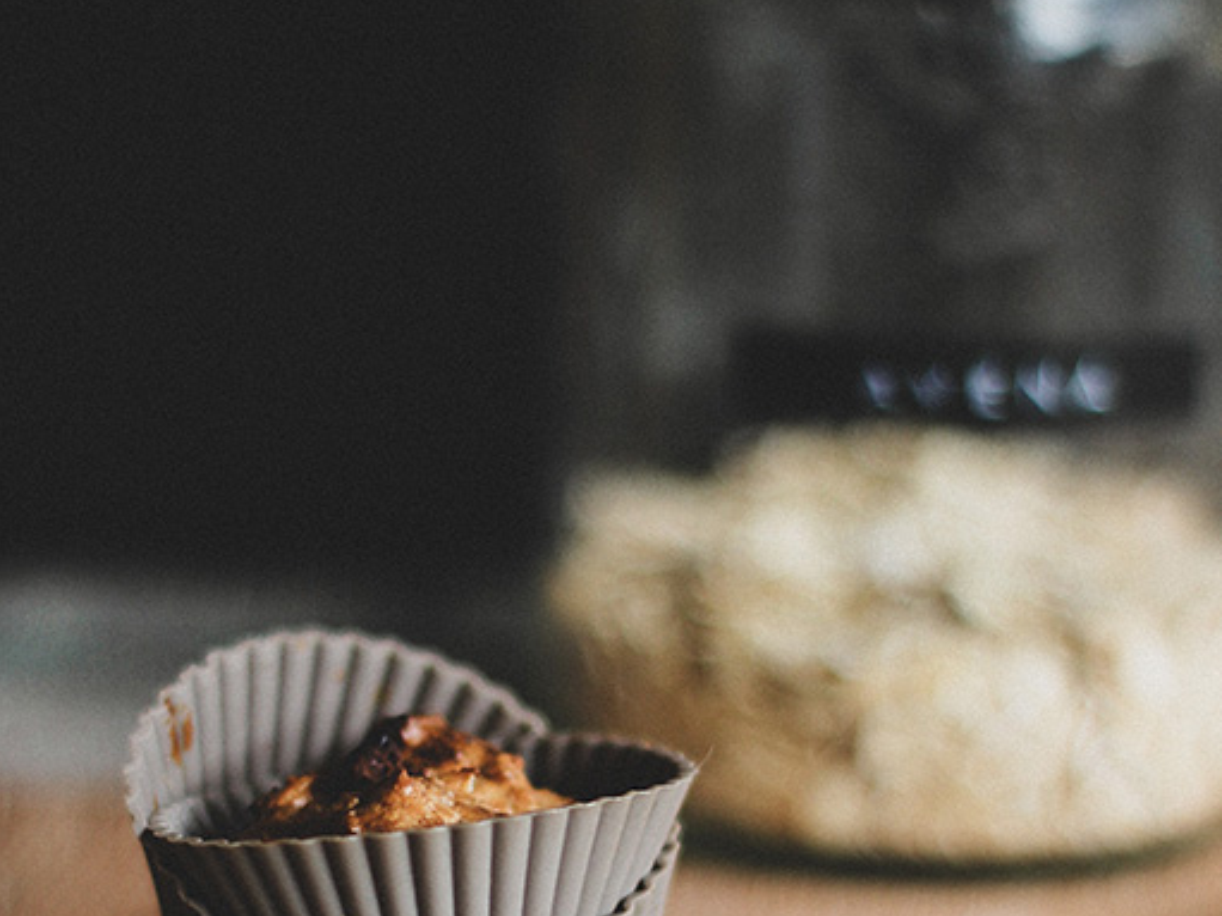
Operator: Tell me how long the black jar label near <964, 379> is, end to end. No need to be exact.
Robot: 87 millimetres.
Operator: Figure out whether the gray silicone cupcake liner near <383, 883> or the black jar label near <964, 379> is nearer the camera.
Robot: The gray silicone cupcake liner.
Operator: what's the real distance the brown cookie piece near <402, 785> to the black jar label near <964, 379>
No need to be exact.
Robot: 218 millimetres.
